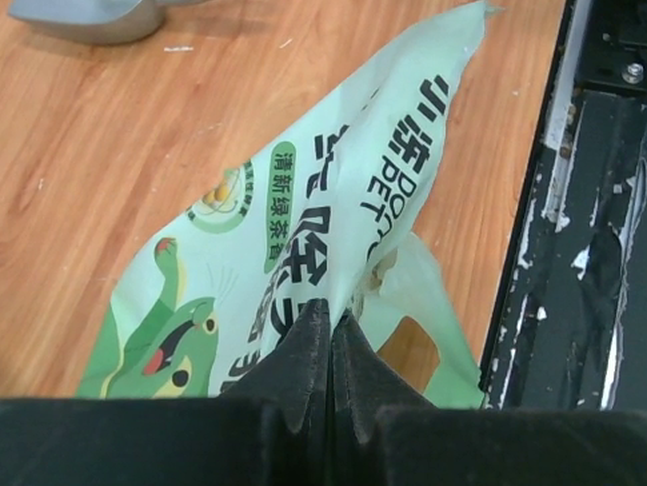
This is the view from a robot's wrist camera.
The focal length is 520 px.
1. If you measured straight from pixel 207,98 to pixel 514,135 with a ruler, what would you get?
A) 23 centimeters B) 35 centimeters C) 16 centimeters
A
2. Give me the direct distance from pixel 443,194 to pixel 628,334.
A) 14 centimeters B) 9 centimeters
A
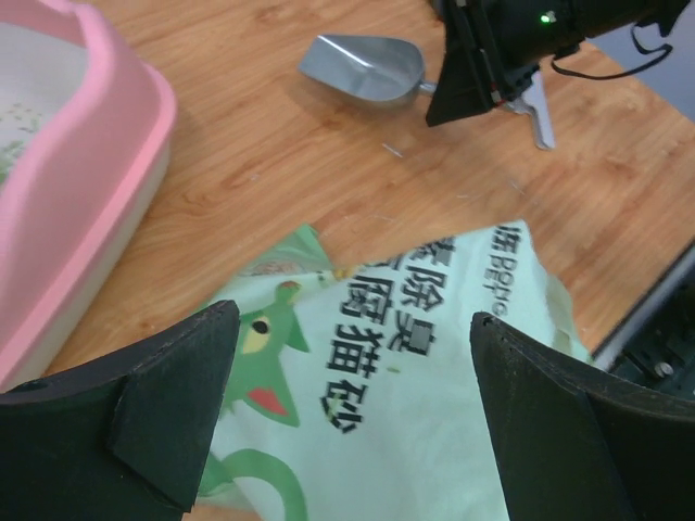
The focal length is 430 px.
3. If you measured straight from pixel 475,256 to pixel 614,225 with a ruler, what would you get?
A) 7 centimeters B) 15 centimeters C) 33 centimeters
C
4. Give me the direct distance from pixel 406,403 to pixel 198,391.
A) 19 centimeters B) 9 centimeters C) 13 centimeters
C
